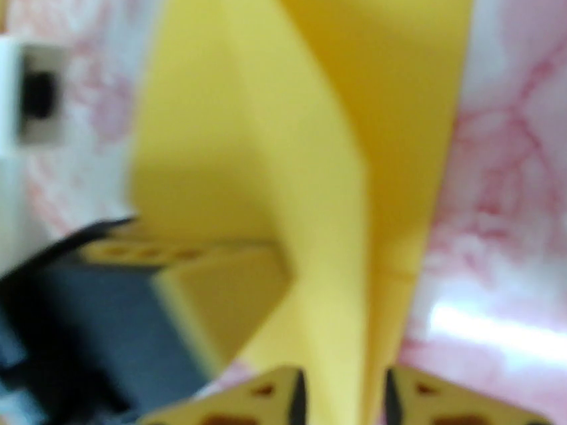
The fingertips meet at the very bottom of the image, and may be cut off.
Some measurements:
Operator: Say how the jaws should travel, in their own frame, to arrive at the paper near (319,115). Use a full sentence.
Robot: In gripper coordinates, the offset from the fingertips to the paper near (319,115) is 1.0 cm left, 4.4 cm up and 5.6 cm forward.
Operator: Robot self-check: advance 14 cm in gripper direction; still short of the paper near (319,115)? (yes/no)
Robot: No.
